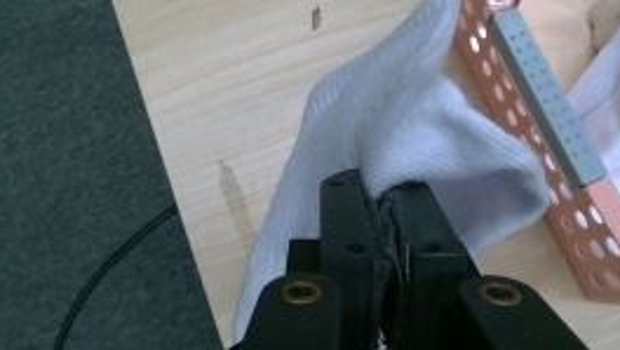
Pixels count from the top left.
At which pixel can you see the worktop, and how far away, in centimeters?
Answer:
(217,12), 31 centimetres
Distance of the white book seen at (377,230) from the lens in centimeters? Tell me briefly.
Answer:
I can't find the white book in this picture.
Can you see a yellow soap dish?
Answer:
no
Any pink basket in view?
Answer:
yes
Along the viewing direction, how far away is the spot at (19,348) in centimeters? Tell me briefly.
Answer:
It's about 90 centimetres away.
